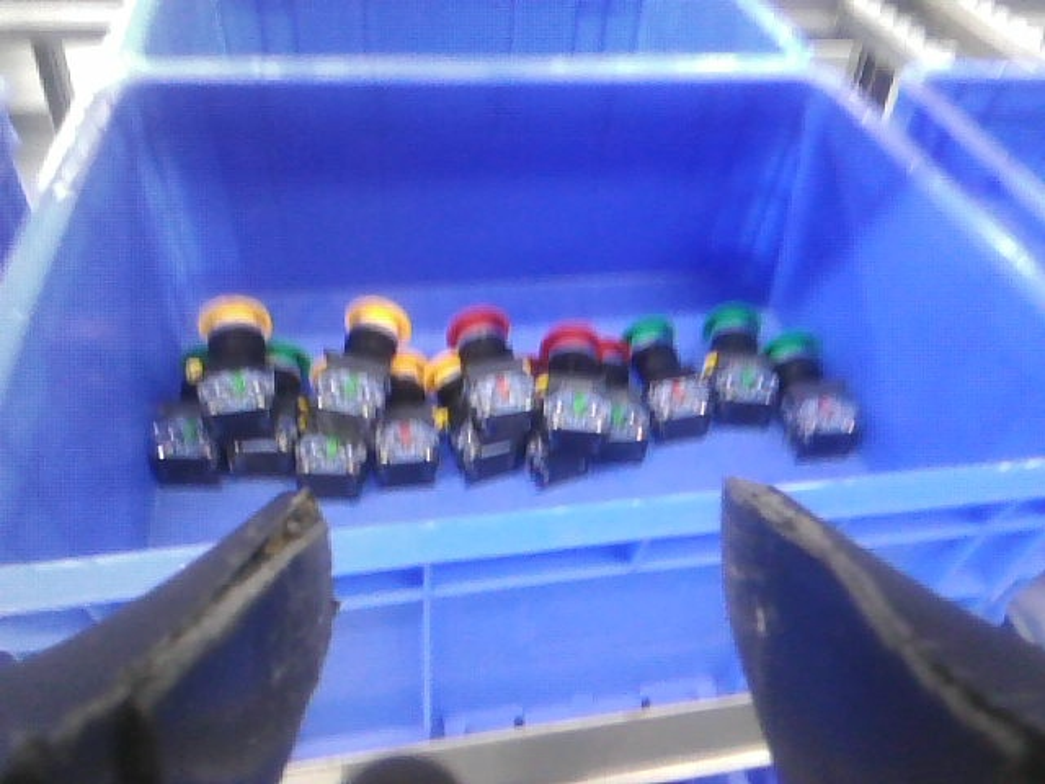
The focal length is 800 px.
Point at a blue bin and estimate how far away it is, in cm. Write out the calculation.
Location: (168, 28)
Edge pixels: (126, 29), (789, 29)
Size in pixels = 789 - 126 = 663 px
Physical size ≈ 42.4 cm
Distance = focal length · physical size / size in pixels = 800 · 42.4 / 663 = 51.2 cm
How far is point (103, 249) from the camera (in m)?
0.38
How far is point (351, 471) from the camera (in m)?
0.42
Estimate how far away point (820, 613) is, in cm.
8.6
